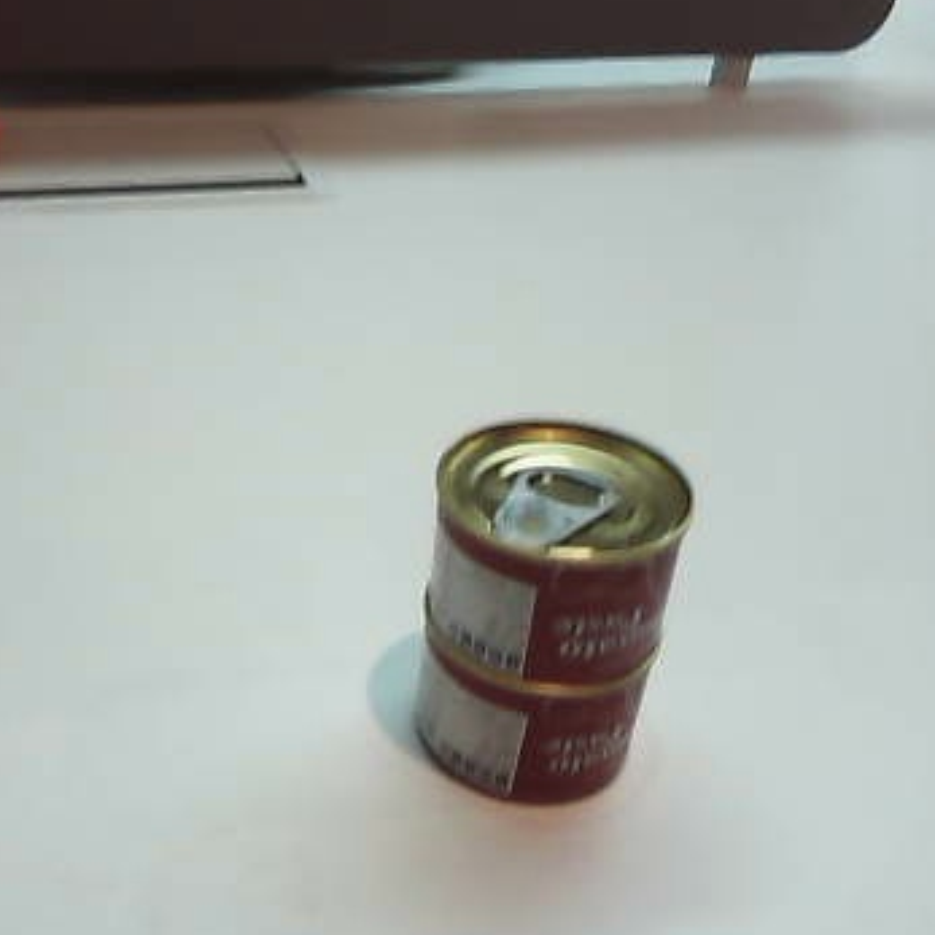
Input: Not the length, the width: how wide is the can @ x=559, y=516? Answer in a sentence.
Output: In reality, the can @ x=559, y=516 is 4.8 centimetres wide.
Input: camera to the can @ x=559, y=516 distance pls
Answer in a sentence.
Output: Looking through the camera, the can @ x=559, y=516 is about 24.8 centimetres away.
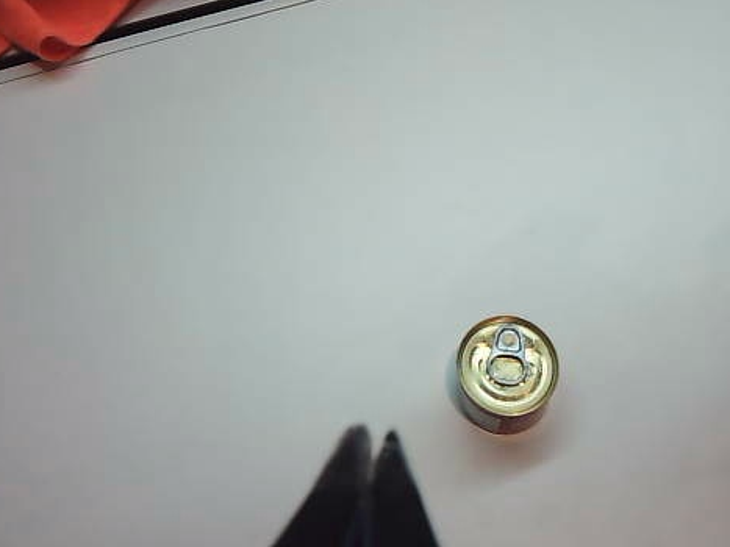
Input: camera to the can @ x=508, y=360 distance pls
Answer in a sentence.
Output: Looking through the camera, the can @ x=508, y=360 is about 34.7 centimetres away.
